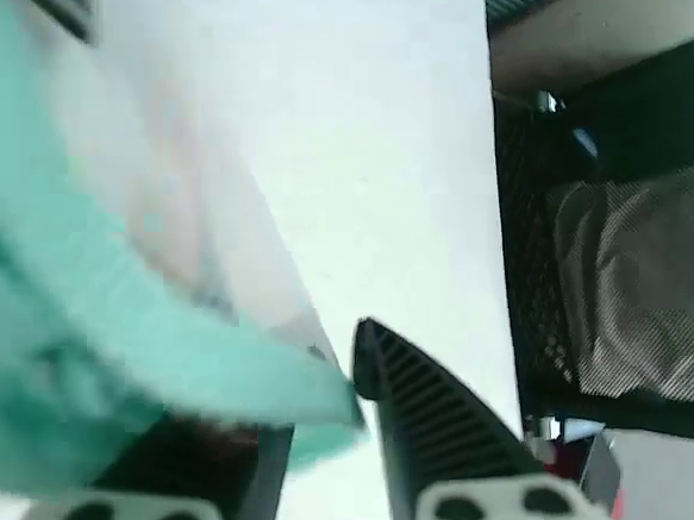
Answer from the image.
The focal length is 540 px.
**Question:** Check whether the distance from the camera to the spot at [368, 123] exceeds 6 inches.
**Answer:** yes

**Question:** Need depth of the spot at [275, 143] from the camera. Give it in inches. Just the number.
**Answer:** 12.5

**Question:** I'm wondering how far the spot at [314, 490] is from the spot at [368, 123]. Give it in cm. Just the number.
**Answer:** 23.8

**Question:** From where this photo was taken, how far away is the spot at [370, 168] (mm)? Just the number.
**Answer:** 365

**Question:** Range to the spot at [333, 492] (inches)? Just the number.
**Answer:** 12.9

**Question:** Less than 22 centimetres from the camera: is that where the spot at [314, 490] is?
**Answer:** no

